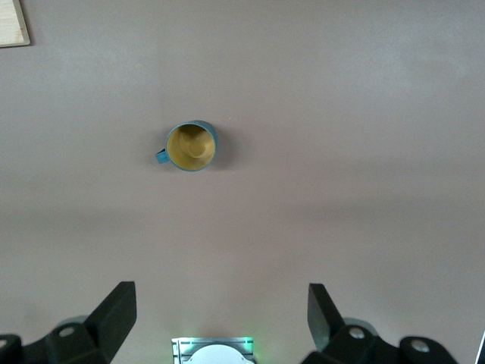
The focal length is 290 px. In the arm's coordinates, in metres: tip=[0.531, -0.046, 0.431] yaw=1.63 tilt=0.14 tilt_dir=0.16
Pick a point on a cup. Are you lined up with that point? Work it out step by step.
Cup: at (191, 144)
Spot straight below the gripper: (233, 158)
Error right in the picture: about -0.081 m
Error up in the picture: about 0.029 m
Picture right, in the arm's axes = (cos(yaw), sin(yaw)) = (cos(1.63), sin(1.63)) = (-0.059, 0.998)
Picture up, in the arm's axes = (-sin(yaw), cos(yaw)) = (-0.998, -0.059)
Move = error right * picture right + error up * picture up = -0.081 * (-0.059, 0.998) + 0.029 * (-0.998, -0.059) = (-0.024, -0.083) m
Target = tip + move = (0.531, -0.046) + (-0.024, -0.083) = (0.507, -0.129) m
Distance to move = sqrt((-0.024)^2 + (-0.083)^2) = 0.086 m
Lined up (within 0.02 m)? 0.086 >= 0.02, so no
